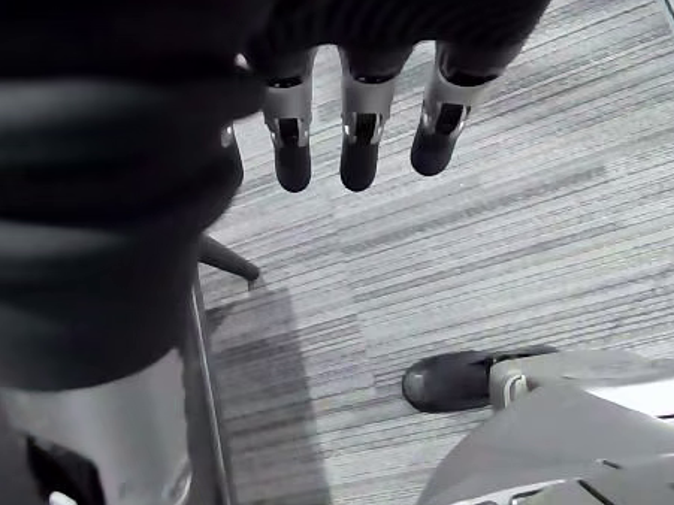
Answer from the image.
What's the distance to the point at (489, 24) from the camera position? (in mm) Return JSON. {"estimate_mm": 84}
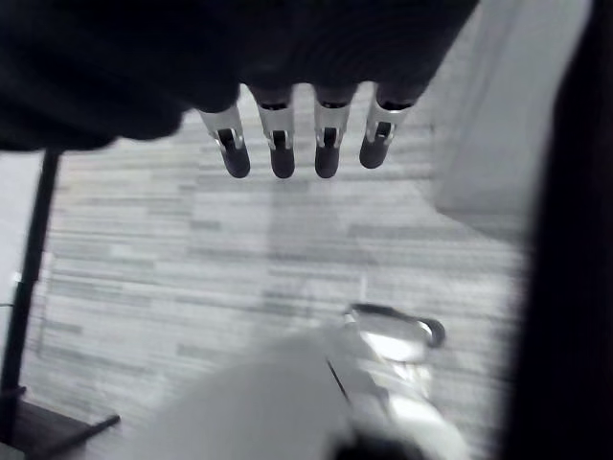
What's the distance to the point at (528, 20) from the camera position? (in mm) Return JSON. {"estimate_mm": 190}
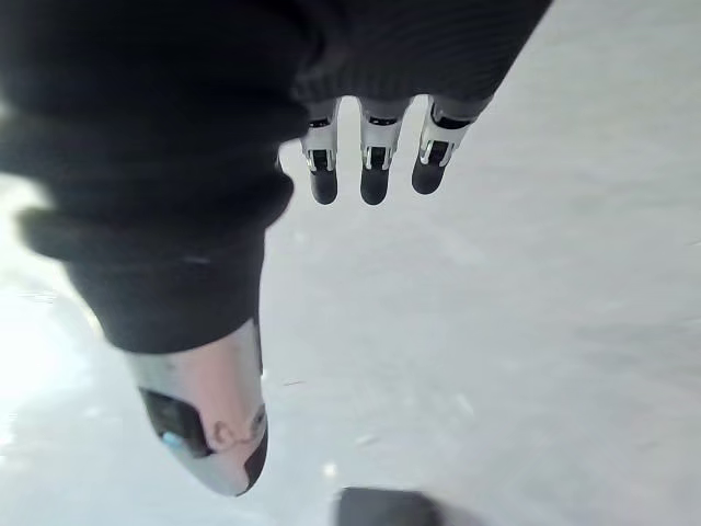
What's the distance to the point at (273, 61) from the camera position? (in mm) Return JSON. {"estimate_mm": 47}
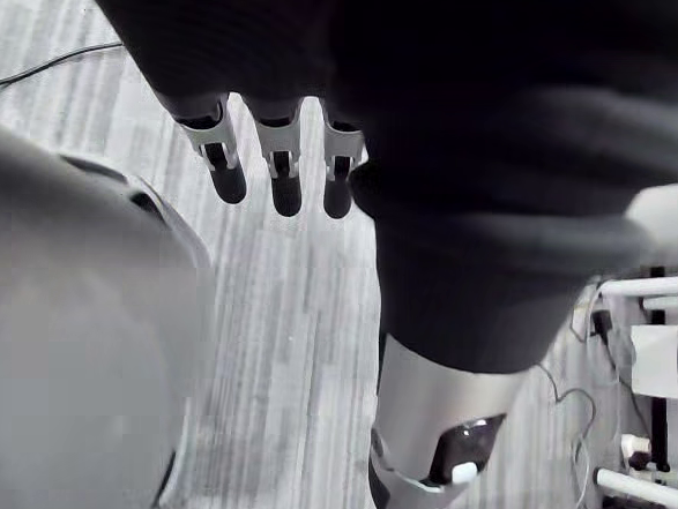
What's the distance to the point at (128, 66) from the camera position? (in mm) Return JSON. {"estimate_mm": 615}
